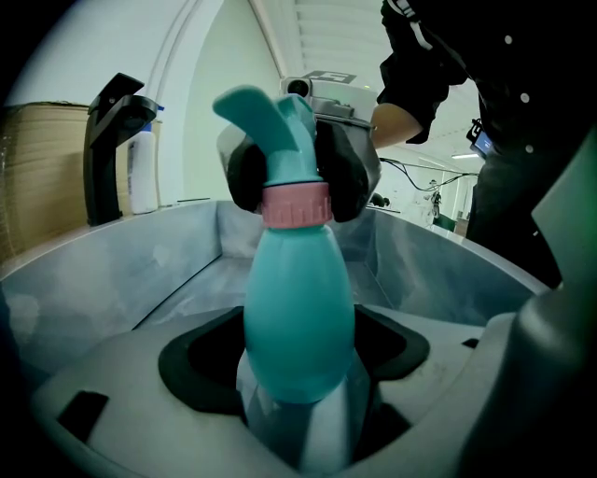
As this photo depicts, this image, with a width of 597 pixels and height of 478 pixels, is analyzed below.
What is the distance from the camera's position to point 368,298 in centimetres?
20.2

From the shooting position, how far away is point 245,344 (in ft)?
0.227

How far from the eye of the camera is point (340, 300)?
2.38 inches

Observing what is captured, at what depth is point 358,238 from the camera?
289 mm

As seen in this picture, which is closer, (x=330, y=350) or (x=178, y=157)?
(x=330, y=350)

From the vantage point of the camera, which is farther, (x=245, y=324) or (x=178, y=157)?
(x=178, y=157)

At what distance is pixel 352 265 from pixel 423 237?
0.568 feet

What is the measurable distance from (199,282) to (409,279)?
0.328 metres

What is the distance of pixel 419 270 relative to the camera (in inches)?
5.42

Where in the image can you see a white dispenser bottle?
(141, 172)

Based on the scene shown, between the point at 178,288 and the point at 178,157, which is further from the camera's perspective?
the point at 178,157

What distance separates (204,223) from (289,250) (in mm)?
270

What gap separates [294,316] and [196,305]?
19.3 centimetres

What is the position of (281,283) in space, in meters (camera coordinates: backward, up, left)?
(-0.056, -0.019, 0.007)

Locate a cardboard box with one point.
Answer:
[37, 177]

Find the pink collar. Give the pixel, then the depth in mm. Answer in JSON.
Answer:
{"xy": [296, 205], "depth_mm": 56}

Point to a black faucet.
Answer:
(112, 140)

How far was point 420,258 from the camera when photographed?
0.451 ft

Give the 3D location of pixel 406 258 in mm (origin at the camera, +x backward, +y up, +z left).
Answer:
(-166, -28, -149)

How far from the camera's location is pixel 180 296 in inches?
6.85

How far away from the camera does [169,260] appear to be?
17.0 centimetres
